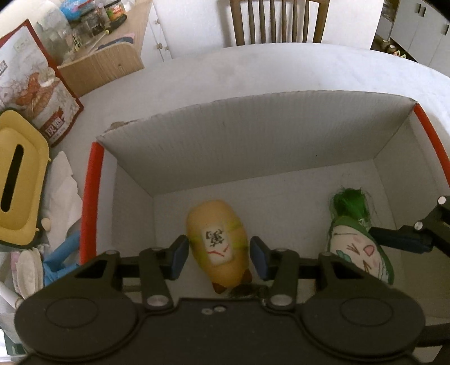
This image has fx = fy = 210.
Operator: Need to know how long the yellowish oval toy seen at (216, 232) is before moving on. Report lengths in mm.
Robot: 69mm
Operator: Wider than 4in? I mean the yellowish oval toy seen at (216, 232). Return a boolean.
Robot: false
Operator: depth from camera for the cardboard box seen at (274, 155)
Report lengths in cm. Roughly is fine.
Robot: 18cm
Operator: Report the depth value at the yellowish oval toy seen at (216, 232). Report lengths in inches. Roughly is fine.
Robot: 6in
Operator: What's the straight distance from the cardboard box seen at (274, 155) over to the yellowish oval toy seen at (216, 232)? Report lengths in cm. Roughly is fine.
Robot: 8cm
